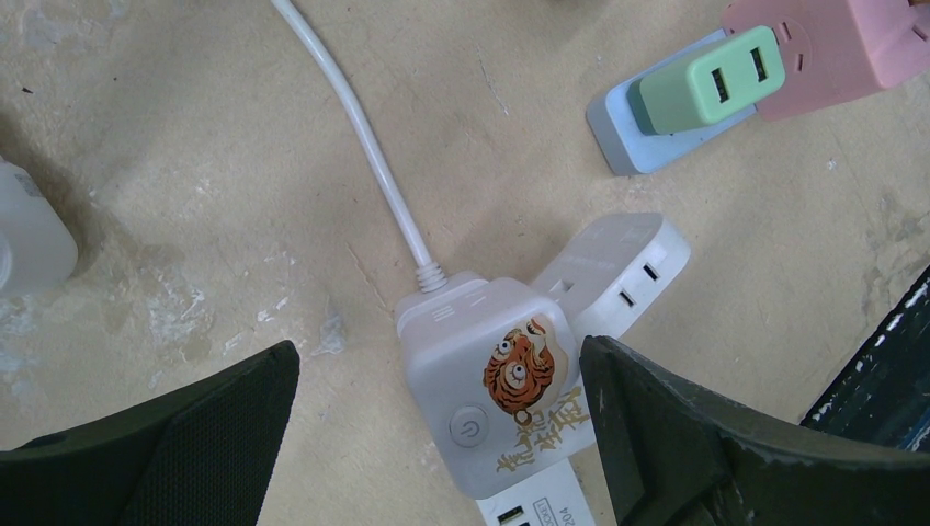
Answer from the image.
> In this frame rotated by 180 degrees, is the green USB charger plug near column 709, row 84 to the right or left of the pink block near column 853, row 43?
right
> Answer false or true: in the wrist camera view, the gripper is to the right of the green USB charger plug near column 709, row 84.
false
